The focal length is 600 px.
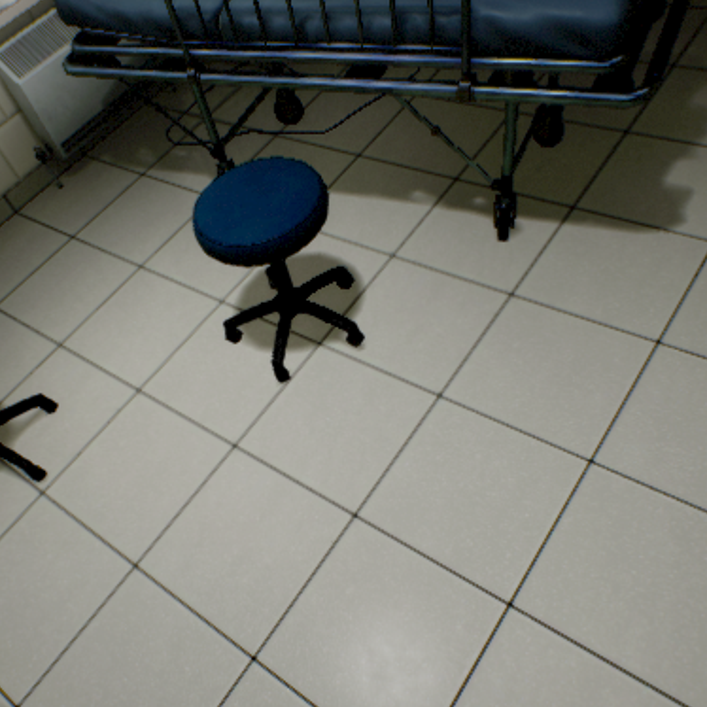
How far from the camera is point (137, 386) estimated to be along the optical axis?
2259 millimetres

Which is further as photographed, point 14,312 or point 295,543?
point 14,312

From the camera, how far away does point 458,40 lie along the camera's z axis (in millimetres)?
1868

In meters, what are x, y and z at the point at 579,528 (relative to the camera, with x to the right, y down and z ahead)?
(0.62, 0.49, 1.67)

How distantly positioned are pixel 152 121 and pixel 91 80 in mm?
418

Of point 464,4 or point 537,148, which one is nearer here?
point 464,4

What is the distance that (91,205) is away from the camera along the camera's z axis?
3079 millimetres

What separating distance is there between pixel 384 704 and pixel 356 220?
1.89 meters

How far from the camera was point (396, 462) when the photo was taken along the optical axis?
189 centimetres

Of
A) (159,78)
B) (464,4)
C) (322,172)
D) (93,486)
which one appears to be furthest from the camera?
(322,172)

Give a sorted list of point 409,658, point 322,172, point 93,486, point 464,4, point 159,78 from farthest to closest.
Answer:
1. point 322,172
2. point 159,78
3. point 93,486
4. point 464,4
5. point 409,658

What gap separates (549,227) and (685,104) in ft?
2.93

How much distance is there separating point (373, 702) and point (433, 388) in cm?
99

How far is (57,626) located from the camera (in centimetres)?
169

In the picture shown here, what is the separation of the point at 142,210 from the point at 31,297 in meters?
0.67

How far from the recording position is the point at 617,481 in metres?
1.75

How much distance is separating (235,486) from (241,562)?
0.26m

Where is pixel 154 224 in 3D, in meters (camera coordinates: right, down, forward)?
(-0.95, -0.59, 2.89)

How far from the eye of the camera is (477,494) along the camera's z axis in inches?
70.0

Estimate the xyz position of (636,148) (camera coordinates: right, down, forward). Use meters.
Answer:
(1.12, -0.79, 2.66)

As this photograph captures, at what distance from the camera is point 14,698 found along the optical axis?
1.56m

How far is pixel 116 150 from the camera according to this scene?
11.0 feet

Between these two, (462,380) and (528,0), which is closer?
(528,0)
